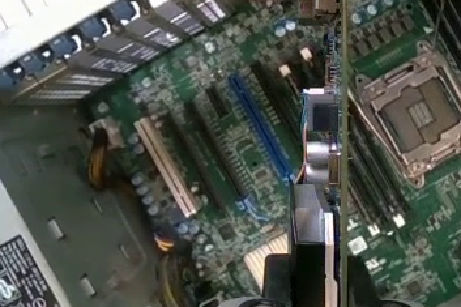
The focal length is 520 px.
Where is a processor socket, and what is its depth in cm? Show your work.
Position in the image: (415, 107)
Endpoints: (394, 69), (443, 160)
Apparent size = √((443 − 394)² + (160 − 69)²) = 103 px
Actual size ≈ 8.2 cm
Distance from the camera = focal length × actual size ÷ apparent size = 520 × 8.2 ÷ 103 = 41.4 cm
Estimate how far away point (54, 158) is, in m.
0.340
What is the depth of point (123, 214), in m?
0.392
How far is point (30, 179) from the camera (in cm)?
30.2
